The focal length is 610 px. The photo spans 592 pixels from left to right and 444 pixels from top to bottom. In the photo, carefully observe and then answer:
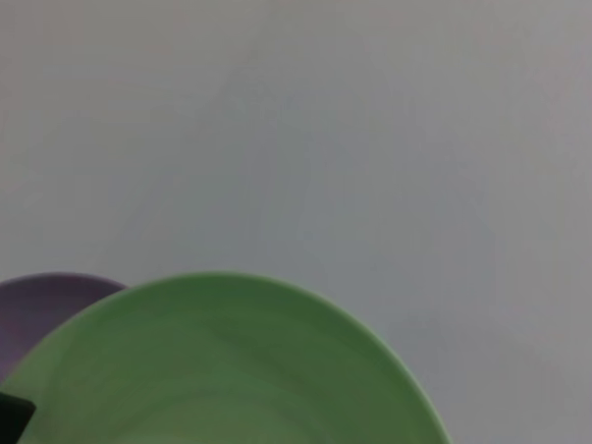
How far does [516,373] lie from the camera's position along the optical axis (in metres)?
0.515

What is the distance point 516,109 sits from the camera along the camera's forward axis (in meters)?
0.595

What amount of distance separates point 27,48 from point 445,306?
49.6 centimetres

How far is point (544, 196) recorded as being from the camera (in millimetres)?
562

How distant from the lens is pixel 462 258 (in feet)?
1.816

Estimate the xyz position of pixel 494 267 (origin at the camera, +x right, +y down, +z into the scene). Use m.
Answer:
(0.177, 0.040, 0.546)

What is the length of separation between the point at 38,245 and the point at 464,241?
1.299 ft

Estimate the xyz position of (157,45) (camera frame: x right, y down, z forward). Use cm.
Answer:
(-14.6, -18.7, 66.0)

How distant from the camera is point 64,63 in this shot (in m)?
0.651

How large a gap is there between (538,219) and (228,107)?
0.320 m

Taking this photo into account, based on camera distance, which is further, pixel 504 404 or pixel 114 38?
pixel 114 38

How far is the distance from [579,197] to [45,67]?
21.25 inches

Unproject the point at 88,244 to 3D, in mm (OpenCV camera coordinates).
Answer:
(-196, 22, 591)

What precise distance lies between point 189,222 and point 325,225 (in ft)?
0.432

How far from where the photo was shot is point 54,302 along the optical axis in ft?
1.407

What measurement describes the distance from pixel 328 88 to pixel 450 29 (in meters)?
0.140

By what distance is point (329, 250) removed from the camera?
0.572m

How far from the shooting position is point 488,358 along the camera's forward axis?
52.2 cm

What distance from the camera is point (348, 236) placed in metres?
0.574
